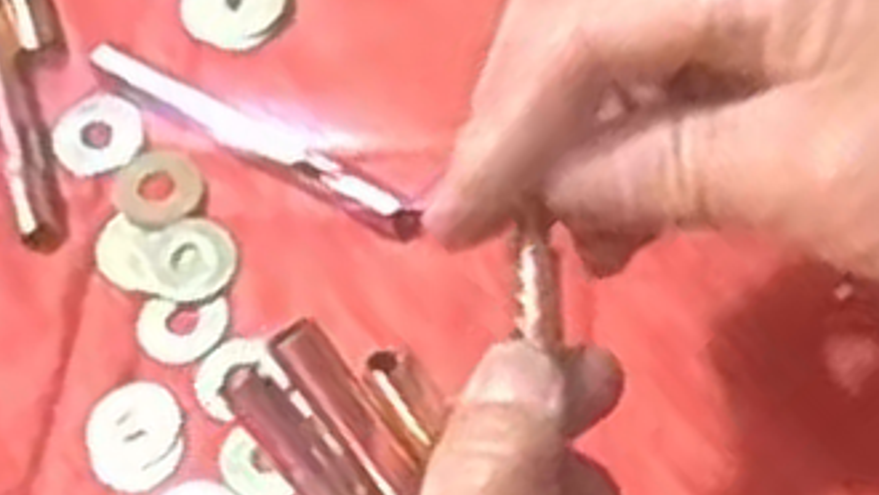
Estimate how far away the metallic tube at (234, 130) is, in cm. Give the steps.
Opposite edges: (91, 53), (420, 225)
True size ≈ 9.0 cm
Size in pixels = √((420 - 91)² + (225 - 53)²) = 371 px
Focal length ≈ 1830 px
Distance from the camera = focal length · true size / size in pixels = 1830 · 9.0 / 371 = 44.4 cm
